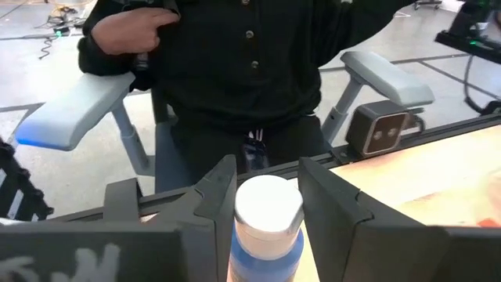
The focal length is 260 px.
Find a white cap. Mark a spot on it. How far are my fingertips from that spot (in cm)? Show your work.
Where the fingertips would meet: at (273, 185), depth ≈ 10.9 cm
White cap: at (268, 200), depth ≈ 9.6 cm
Forward = object depth - fingertip depth = 9.6 - 10.9 = -1.3 cm
Right of the fingertips ≈ -0.3 cm
Down from the fingertips ≈ 0.4 cm
Straight-line distance = √(forward² + right² + down²) = √((-1.3)² + (-0.3)² + 0.4²) = 1.4 cm
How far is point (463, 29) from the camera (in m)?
0.530
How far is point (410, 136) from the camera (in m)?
0.295
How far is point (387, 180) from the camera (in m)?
0.242
